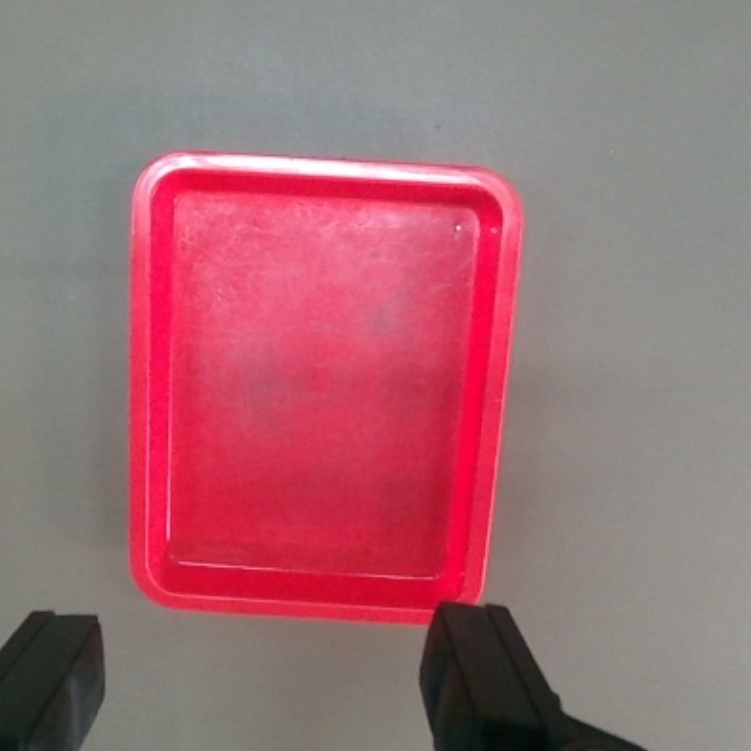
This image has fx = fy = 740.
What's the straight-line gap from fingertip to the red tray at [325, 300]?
39.4 cm
